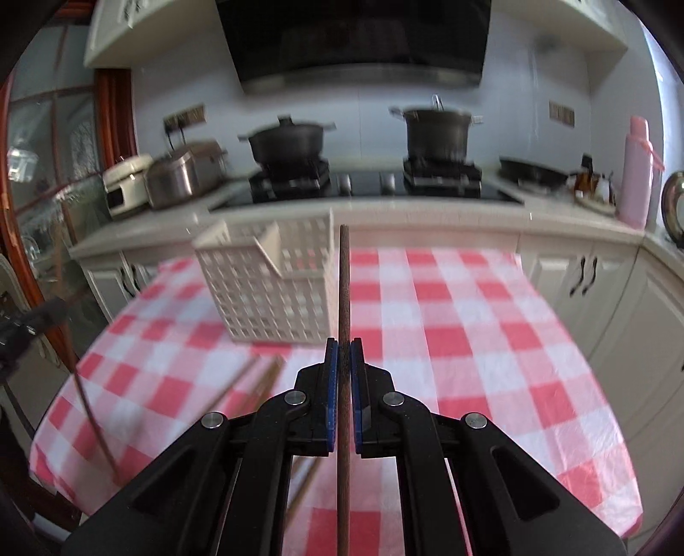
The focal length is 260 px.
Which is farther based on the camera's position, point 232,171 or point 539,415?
point 232,171

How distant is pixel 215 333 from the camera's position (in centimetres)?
35.3

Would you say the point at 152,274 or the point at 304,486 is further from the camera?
the point at 152,274

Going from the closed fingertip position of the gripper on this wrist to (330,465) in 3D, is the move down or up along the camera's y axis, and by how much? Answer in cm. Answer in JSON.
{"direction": "down", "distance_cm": 12.4}

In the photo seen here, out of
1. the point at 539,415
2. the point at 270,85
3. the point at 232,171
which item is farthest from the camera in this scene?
the point at 232,171

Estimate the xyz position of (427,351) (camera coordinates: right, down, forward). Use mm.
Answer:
(102, 84, 303)

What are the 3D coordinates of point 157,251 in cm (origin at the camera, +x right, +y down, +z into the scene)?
(-52.0, -8.8, 60.2)

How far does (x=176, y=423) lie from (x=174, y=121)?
4.269 ft

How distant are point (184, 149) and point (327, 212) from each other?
757 mm

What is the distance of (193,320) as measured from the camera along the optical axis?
383mm

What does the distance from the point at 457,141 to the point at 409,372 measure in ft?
2.11

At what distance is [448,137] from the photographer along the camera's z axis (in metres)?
0.60

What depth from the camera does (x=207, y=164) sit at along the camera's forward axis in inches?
31.36

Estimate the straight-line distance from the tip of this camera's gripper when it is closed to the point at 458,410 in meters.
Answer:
0.18

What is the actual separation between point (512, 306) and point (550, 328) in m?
0.07

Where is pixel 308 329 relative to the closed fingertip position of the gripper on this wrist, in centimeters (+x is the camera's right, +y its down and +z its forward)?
(-4.3, 1.8, 17.5)

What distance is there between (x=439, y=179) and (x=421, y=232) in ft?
0.82

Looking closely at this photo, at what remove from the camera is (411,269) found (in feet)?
1.56

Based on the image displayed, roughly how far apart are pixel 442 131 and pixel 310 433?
0.75 metres

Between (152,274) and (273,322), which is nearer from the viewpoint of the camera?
(273,322)

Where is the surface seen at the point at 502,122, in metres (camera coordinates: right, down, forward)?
(0.681, -0.685, 0.821)

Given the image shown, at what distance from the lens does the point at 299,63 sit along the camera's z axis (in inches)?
26.98

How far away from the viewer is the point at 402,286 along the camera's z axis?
1.402 ft

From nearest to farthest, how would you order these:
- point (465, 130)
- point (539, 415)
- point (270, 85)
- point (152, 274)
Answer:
point (539, 415) → point (465, 130) → point (152, 274) → point (270, 85)

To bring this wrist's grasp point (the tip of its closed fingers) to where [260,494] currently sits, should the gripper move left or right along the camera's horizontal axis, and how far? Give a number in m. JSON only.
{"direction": "left", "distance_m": 0.019}

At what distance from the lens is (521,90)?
0.72m

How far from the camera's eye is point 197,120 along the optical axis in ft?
2.95
